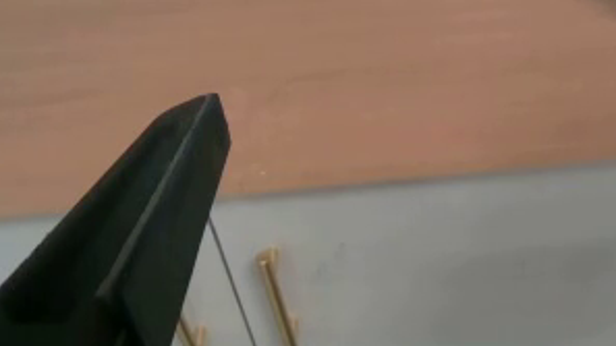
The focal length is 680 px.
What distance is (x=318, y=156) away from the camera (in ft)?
1.530

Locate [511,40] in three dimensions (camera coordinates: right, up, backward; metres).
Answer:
(0.167, 0.109, -0.532)

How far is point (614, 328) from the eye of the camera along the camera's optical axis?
1.947 feet

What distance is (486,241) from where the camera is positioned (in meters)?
0.490

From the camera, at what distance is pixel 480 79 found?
501mm

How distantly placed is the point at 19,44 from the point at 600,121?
49.6cm

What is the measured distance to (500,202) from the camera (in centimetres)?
45.4

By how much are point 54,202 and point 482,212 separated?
28.4 cm

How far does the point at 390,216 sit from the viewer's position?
0.465 m

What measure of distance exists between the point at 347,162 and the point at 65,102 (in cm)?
23.9

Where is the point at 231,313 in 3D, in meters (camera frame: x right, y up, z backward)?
(-0.057, -0.109, -0.551)

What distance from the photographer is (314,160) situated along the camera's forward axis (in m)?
0.463

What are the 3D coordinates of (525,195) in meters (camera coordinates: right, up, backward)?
(0.150, -0.016, -0.450)

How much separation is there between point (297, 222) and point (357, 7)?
23.3 centimetres

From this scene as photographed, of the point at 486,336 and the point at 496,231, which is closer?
the point at 496,231

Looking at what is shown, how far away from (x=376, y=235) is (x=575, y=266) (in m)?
0.171

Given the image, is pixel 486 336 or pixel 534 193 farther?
pixel 486 336

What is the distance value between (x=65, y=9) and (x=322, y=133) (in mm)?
331

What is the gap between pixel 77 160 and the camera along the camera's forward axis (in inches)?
19.81

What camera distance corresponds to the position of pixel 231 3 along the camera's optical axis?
64.2 centimetres

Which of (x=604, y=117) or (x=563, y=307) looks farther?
(x=563, y=307)
